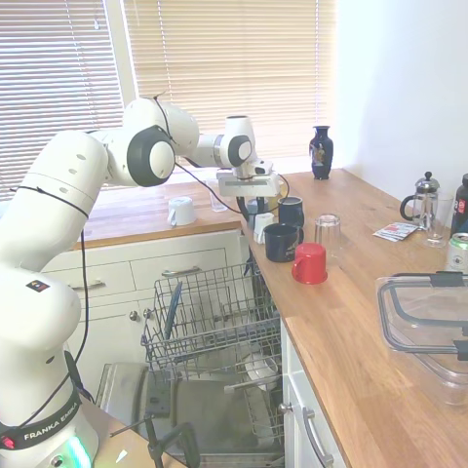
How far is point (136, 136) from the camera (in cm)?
68.3
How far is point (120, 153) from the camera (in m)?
0.681
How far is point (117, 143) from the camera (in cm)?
68.6
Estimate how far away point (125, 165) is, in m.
0.681
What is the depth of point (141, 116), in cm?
74.7
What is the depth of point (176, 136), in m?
0.807
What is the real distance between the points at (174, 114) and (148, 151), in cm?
16.0
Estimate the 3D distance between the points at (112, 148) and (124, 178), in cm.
5.7
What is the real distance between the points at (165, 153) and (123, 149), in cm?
7.2
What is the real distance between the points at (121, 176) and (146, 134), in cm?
9.2
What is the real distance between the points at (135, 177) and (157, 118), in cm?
14.5
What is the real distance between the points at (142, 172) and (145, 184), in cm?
3.4
